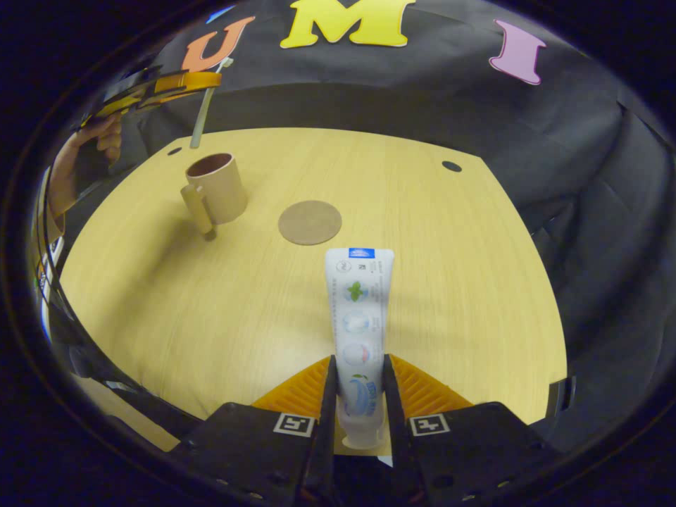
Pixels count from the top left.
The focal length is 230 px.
As for the desktop at (x=229, y=303) and the white toothpaste tube at (x=358, y=310), the farther away is the desktop.
As for the brown cup at (x=217, y=186) and point (x=374, y=134), the farther away is point (x=374, y=134).
As for the round brown coaster at (x=310, y=222) and point (x=265, y=315), the farther away is the round brown coaster at (x=310, y=222).
